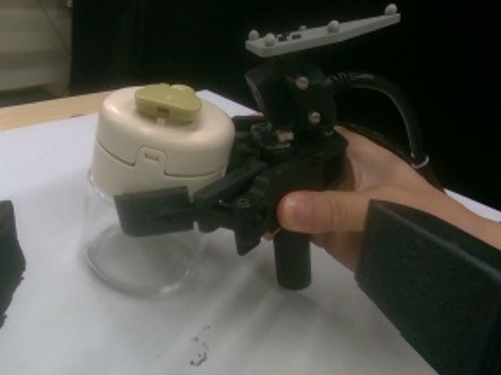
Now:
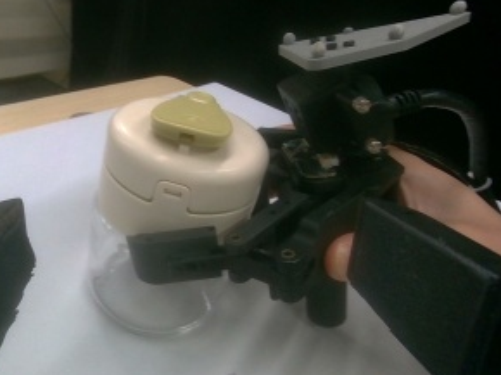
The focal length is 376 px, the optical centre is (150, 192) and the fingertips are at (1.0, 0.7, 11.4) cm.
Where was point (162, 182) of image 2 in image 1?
[143, 148]
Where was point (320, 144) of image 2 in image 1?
[275, 119]
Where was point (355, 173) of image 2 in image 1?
[305, 145]
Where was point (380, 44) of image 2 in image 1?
[319, 36]
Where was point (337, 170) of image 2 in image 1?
[291, 142]
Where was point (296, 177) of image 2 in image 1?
[258, 150]
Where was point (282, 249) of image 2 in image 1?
[239, 199]
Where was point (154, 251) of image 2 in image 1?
[136, 207]
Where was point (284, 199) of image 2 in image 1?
[246, 166]
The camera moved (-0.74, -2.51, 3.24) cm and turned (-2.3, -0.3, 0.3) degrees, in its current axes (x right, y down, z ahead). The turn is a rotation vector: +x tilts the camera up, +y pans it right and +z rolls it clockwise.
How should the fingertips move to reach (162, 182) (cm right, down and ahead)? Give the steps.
In image 1: (143, 148)
Lens distortion: small
Corrected for the turn = (143, 148) rotated by (2.3, 0.3, -0.3) degrees = (145, 133)
Parallax in y = 133 - 182 = -49 px
Pixels from centre = 133 - 192 = -59 px
Depth = (focal length * move down - pixels from centre * move ahead) / parallax = (376 * (-2.51) - (-59) * 3.24) / (-49) = (-943.76 - (-191.16)) / (-49) = -752.6 / (-49) = 15.4 cm
Right of the camera = (x - centre x) * depth / focal length = (162 - 150) * 15.4 / 376 = 0.5 cm
Down from the camera = (y - centre y) * depth / focal length = (182 - 192) * 15.4 / 376 = -0.4 cm
Offset = (right, down, depth) - fingertips = (0.5, -0.4, 15.4) - (1.0, 0.7, 11.4) = (-0.5, -1.1, 4.0) cm
Between the fingers? no
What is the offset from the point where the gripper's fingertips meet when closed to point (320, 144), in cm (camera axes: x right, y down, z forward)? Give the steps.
In image 1: (275, 119)
Lens distortion: small
Corrected for the turn = (275, 119) rotated by (2.3, 0.3, -0.3) degrees = (278, 102)
Parallax in x = 278 - 320 = -42 px
Pixels from centre = 278 - 150 = 128 px
Depth = (focal length * move right - pixels from centre * move ahead) / parallax = (376 * (-0.74) - 128 * 3.24) / (-42) = (-278.24 - 414.72) / (-42) = -692.96 / (-42) = 16.5 cm
Right of the camera = (x - centre x) * depth / focal length = (320 - 150) * 16.5 / 376 = 7.5 cm
Down from the camera = (y - centre y) * depth / focal length = (144 - 192) * 16.5 / 376 = -2.1 cm
Offset = (right, down, depth) - fingertips = (7.5, -2.1, 16.5) - (1.0, 0.7, 11.4) = (6.5, -2.8, 5.1) cm
Between the fingers? no
